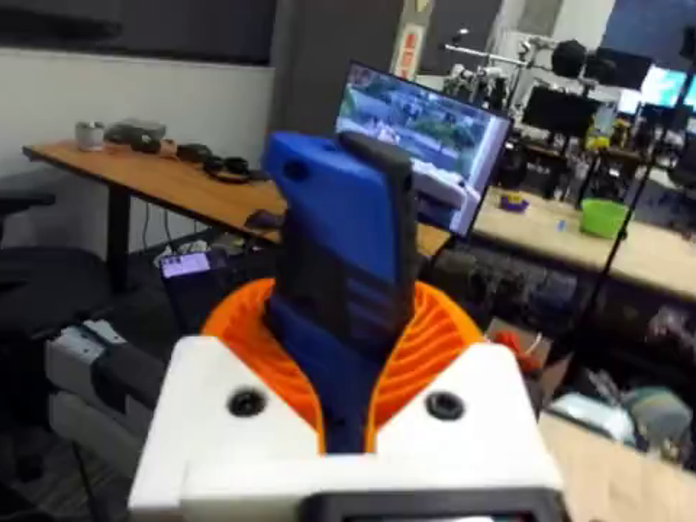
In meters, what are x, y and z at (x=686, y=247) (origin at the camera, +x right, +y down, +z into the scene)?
(1.534, -0.063, 2.464)

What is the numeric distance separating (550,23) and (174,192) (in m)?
6.53

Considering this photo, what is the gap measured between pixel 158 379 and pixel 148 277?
8.447 feet

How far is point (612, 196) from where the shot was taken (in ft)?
9.13

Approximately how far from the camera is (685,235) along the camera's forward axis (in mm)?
2636

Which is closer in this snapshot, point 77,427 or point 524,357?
point 77,427

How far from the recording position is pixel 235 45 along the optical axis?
314.2 cm

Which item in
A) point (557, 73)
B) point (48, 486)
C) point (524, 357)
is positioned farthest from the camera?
point (557, 73)

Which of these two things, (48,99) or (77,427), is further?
(48,99)

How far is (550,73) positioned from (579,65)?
1.220 ft

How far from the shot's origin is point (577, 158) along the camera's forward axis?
5174 mm

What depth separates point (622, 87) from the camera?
6582 millimetres

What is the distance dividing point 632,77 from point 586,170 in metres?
2.21

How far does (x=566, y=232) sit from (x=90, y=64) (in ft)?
7.39

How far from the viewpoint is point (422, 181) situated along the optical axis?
1591 mm

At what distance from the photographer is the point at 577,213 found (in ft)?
8.83

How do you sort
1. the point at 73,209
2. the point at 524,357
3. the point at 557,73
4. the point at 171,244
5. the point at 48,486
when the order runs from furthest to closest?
the point at 557,73 > the point at 171,244 > the point at 73,209 > the point at 48,486 > the point at 524,357

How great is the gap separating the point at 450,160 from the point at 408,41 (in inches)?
74.96

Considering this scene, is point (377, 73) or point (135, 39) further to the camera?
point (135, 39)

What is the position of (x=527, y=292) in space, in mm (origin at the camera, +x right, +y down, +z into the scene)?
(987, 172, 2976)

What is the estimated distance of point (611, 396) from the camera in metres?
1.06

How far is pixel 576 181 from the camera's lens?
206.25 inches

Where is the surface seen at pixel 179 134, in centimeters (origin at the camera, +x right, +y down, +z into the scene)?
(-95.1, -71.5, 294.5)
